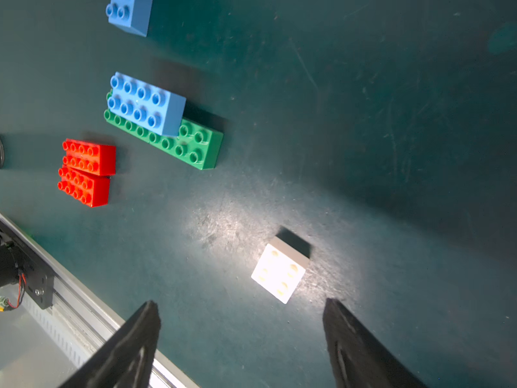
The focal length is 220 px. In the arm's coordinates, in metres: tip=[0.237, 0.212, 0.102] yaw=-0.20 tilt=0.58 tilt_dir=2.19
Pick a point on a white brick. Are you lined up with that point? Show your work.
White brick: pixel (279, 272)
Going straight down, the gripper lands at: (277, 257)
Error right in the image ~ 0.002 m
Error up in the image ~ -0.011 m
Image right, in the arm's axes = (cos(yaw), sin(yaw)) = (cos(-0.20), sin(-0.20)) = (0.980, -0.199)
Image up, in the arm's axes = (-sin(yaw), cos(yaw)) = (0.199, 0.980)
Move = error right * image right + error up * image up = 0.002 * (0.980, -0.199) + (-0.011) * (0.199, 0.980) = (0.000, -0.011) m
New position = tip + move = (0.237, 0.212) + (0.000, -0.011) = (0.237, 0.201) m
Length of the move = sqrt(0.000**2 + (-0.011)**2) = 0.011 m
Lined up (within 0.02 m)? 0.011 < 0.02, so yes
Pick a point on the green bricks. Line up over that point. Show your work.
Green bricks: pixel (199, 144)
Going straight down, the gripper lands at: (277, 257)
Error right in the image ~ -0.068 m
Error up in the image ~ 0.081 m
Image right, in the arm's axes = (cos(yaw), sin(yaw)) = (cos(-0.20), sin(-0.20)) = (0.980, -0.199)
Image up, in the arm's axes = (-sin(yaw), cos(yaw)) = (0.199, 0.980)
Move = error right * image right + error up * image up = -0.068 * (0.980, -0.199) + 0.081 * (0.199, 0.980) = (-0.051, 0.093) m
New position = tip + move = (0.237, 0.212) + (-0.051, 0.093) = (0.186, 0.305) m
Length of the move = sqrt((-0.051)**2 + 0.093**2) = 0.106 m
Lined up to begin with (within 0.02 m)? 0.106 >= 0.02, so no
